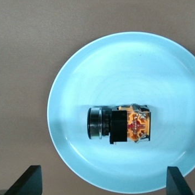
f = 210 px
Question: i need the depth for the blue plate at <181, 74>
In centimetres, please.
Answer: Maybe 22.3 cm.

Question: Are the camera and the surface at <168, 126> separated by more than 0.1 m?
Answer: yes

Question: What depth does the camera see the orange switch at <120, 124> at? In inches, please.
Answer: Looks like 8.7 in.

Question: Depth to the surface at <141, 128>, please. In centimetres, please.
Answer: 22.0 cm.

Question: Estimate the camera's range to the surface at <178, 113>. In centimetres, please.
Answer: The depth is 23.6 cm.

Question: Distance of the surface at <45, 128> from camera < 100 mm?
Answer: no

